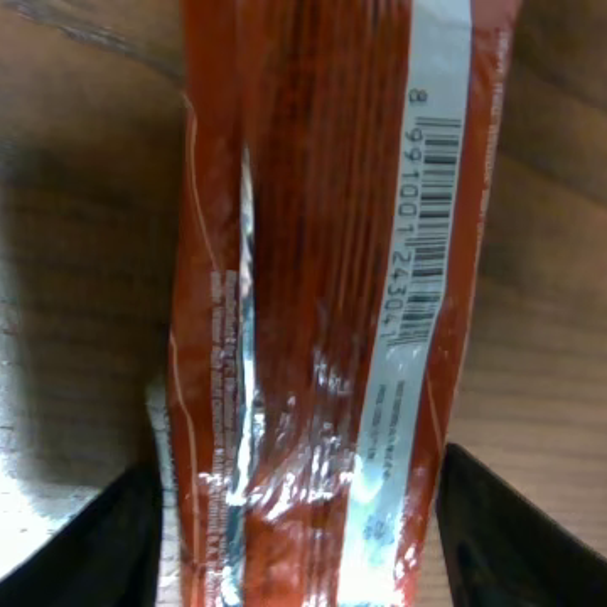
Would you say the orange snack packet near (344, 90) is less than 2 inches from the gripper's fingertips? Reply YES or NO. NO
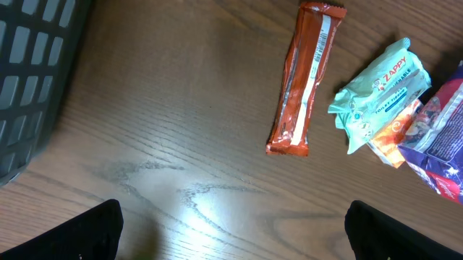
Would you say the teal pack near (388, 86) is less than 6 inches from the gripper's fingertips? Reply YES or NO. NO
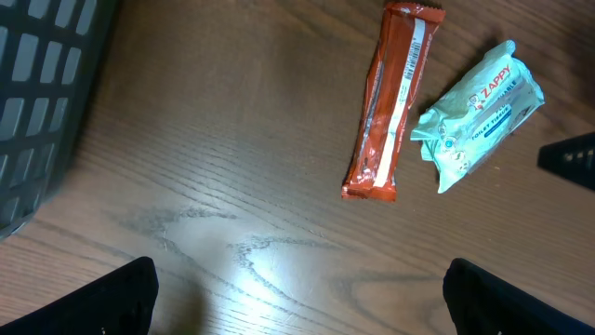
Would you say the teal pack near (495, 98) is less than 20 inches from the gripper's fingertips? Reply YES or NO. YES
